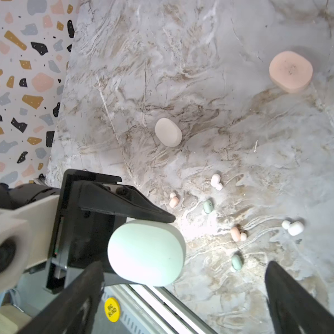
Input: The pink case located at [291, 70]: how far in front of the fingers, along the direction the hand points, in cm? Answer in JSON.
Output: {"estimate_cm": 22.4}
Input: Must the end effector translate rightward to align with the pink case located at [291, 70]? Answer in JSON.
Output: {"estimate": true}
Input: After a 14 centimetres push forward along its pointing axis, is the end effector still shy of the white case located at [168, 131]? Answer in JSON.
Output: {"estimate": true}
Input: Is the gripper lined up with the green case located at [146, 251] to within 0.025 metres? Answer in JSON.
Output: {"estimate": false}
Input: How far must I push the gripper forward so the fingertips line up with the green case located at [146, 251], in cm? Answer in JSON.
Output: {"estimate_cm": 3.5}
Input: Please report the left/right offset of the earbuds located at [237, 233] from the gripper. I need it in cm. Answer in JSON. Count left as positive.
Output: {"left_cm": -9.0}
